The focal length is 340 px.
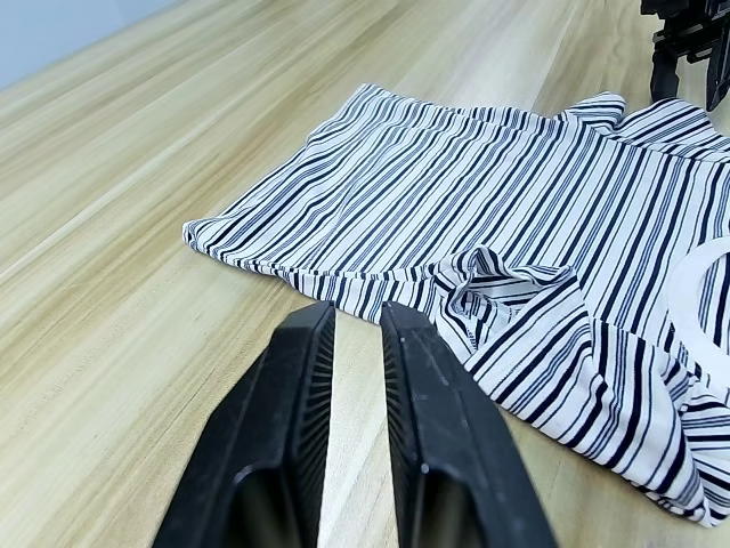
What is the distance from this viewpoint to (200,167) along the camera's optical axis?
0.364 m

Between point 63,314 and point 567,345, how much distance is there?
13.69 inches

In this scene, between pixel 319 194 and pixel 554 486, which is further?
pixel 319 194

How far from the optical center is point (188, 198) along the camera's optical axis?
334 mm

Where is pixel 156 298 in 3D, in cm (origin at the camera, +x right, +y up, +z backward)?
(-16.1, -0.4, -26.4)

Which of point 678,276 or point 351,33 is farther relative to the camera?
point 351,33

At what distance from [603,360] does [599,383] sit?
0.050ft

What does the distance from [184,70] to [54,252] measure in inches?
14.44

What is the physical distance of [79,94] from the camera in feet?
1.676

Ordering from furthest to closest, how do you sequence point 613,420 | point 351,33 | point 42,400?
point 351,33 → point 42,400 → point 613,420

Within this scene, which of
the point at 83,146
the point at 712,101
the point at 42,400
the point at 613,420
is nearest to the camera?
the point at 613,420

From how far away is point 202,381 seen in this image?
0.220 metres

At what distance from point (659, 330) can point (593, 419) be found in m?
0.084

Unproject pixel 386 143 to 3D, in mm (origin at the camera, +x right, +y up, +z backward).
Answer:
(19, 155, -356)

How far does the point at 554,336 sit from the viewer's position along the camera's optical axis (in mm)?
188

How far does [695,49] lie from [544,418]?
0.401 meters

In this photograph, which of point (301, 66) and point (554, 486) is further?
point (301, 66)

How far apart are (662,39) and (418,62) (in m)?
0.267

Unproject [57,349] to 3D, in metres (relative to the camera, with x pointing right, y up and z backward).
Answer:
(-0.219, -0.040, -0.243)

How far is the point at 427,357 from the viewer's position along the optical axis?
0.068 metres

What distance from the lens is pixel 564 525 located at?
6.23 inches

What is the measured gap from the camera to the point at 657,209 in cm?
26.6

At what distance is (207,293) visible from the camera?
0.859ft
